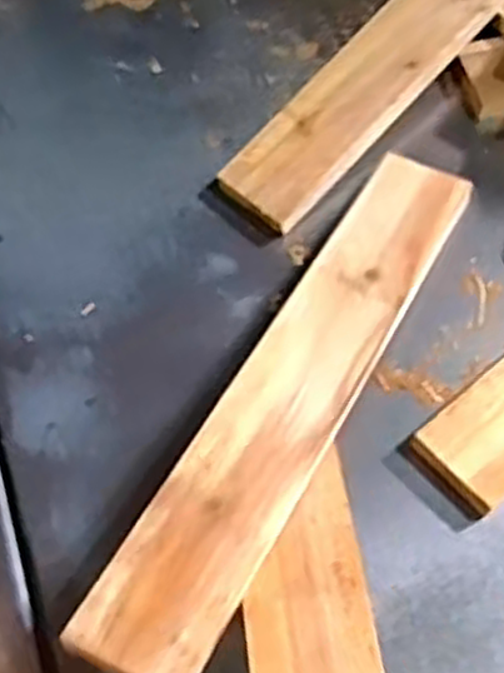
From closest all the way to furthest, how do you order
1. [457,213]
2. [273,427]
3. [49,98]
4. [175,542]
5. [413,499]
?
[175,542], [273,427], [413,499], [457,213], [49,98]

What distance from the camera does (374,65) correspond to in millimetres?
860

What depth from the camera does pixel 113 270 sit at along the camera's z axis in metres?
0.778

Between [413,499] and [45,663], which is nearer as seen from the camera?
[45,663]

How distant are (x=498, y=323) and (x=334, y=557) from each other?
28.3cm

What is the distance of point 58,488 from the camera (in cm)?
66.6

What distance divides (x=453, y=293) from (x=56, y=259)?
34.1 cm

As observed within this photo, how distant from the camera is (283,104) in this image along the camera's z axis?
33.85 inches

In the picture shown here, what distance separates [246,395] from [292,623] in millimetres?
167

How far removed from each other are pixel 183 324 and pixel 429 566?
0.924ft

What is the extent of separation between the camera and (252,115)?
88.4 centimetres

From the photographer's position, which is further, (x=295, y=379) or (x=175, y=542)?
(x=295, y=379)

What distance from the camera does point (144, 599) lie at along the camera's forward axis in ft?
1.720

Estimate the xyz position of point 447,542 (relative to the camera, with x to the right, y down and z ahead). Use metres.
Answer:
(0.146, 0.154, 0.648)

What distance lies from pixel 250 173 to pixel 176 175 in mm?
75

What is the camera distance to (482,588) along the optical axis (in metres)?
0.626

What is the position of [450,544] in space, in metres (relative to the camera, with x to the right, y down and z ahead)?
(0.148, 0.155, 0.647)

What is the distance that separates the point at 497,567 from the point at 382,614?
93mm

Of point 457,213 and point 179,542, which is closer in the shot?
point 179,542

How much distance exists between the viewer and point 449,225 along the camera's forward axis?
78.7cm

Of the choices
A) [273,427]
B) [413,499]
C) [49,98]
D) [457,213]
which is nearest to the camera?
[273,427]

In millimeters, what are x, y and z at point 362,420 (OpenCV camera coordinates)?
(87, 68, 701)

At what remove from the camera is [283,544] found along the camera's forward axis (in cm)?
57.5
